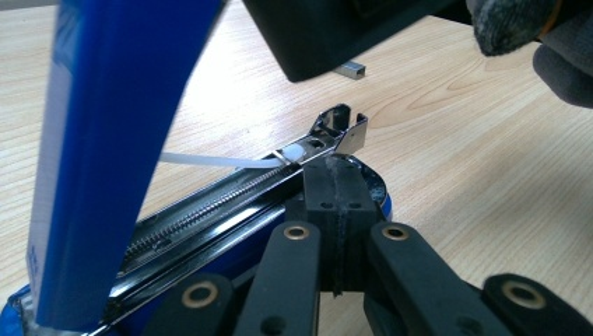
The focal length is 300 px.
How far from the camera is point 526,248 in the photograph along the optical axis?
0.120 m

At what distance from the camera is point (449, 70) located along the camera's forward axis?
0.834 feet

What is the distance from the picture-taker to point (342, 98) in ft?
0.703

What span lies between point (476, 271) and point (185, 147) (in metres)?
0.149

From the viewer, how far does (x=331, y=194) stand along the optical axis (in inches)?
3.29

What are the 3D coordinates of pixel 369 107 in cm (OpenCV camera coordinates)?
(4.9, -4.1, 20.5)

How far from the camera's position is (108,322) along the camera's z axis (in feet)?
0.265

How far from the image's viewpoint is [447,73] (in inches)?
9.81

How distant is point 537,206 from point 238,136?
0.504 feet

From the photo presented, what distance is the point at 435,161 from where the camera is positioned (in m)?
0.162

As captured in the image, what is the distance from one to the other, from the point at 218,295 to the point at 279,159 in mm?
59

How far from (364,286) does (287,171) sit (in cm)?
4.3

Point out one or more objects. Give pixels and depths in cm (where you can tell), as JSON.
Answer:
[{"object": "bare metal staple rail", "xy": [231, 196], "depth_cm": 9.1}, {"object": "raised blue lid", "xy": [119, 141]}]

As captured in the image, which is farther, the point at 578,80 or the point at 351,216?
the point at 578,80

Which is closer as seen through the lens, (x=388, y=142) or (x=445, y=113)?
(x=388, y=142)

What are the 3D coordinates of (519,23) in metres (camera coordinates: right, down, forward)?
(0.050, -0.033, 0.067)

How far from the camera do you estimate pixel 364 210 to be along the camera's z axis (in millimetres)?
76

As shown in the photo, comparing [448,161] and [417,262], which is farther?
[448,161]
